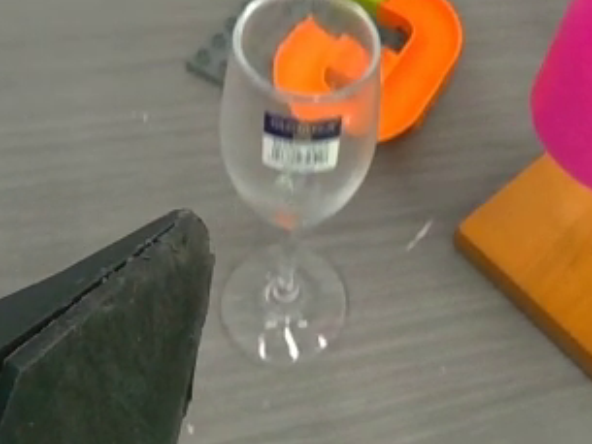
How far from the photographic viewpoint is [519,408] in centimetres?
43.8

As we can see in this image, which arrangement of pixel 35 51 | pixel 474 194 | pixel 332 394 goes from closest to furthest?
1. pixel 332 394
2. pixel 474 194
3. pixel 35 51

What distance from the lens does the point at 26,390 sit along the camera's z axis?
0.309 feet

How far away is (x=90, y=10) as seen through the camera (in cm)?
55.7

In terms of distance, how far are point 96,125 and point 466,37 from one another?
24.4cm

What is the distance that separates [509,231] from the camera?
1.526 ft

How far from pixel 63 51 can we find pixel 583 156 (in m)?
0.36

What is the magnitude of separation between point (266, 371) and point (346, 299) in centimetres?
5.7

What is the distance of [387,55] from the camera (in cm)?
51.4

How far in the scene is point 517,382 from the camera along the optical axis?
0.45 m

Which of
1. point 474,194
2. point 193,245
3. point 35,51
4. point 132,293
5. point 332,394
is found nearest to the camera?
point 132,293

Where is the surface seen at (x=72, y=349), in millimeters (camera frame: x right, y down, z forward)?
(-24, 14, 104)

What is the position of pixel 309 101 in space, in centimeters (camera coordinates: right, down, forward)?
(0.5, -3.8, 26.7)

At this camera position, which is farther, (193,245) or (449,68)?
(449,68)

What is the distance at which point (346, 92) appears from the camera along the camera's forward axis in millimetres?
269

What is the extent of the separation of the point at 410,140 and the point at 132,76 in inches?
6.81

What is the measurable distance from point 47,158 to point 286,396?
19.2 cm

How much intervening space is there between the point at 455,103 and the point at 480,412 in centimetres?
20.1

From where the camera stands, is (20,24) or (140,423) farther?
(20,24)

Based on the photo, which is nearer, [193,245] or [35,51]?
[193,245]

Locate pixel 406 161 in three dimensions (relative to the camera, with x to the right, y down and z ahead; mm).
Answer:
(68, -37, 510)

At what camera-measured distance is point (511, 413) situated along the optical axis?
43.6 cm

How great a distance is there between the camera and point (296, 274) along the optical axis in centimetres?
47.0
